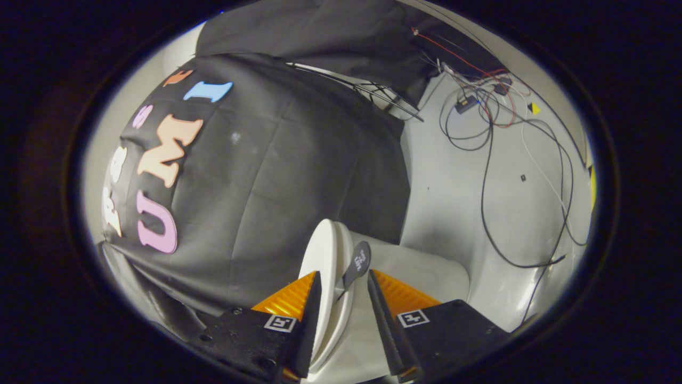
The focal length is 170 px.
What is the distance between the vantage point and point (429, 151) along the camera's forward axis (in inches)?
24.85

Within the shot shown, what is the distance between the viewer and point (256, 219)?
51.5cm

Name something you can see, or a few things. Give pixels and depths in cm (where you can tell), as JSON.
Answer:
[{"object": "toilet lid", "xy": [325, 256]}, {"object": "white floor", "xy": [458, 181], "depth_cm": 41.3}]

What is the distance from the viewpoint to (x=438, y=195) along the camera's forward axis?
48.6 centimetres

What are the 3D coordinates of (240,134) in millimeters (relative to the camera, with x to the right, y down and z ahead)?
(-409, -270, 529)

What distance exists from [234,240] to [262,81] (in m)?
0.82

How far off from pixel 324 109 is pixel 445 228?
70.5 cm

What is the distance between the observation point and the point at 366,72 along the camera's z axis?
861mm

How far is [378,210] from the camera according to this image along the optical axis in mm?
629

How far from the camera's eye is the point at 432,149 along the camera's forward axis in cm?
60.9

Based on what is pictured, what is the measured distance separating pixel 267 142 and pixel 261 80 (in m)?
0.43

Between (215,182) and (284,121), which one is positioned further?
(284,121)

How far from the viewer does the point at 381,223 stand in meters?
0.61

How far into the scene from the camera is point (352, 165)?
25.85 inches

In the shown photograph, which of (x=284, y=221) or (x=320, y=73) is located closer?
(x=284, y=221)

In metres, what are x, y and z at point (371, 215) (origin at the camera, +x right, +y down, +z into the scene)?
(0.094, 0.085, 0.623)

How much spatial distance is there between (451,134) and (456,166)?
174 mm

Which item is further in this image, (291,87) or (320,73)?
(320,73)
